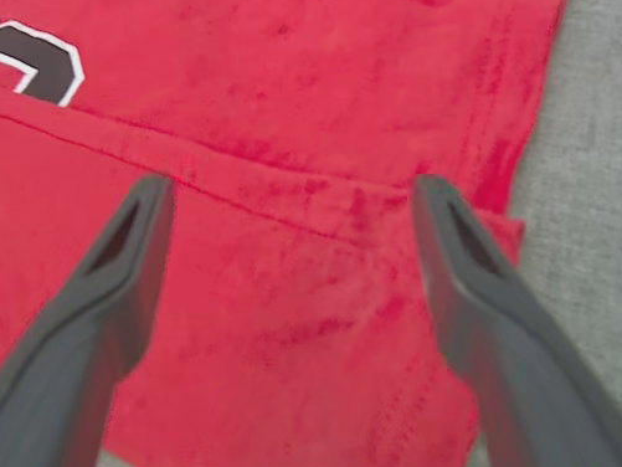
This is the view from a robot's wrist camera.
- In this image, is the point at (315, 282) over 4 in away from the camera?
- yes
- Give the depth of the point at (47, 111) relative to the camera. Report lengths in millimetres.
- 187 mm
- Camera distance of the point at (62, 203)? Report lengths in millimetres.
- 174 mm
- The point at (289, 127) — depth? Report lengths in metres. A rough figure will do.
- 0.17 m
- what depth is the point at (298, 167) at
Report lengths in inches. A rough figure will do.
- 7 in
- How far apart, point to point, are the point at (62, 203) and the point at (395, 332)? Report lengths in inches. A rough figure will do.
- 4 in
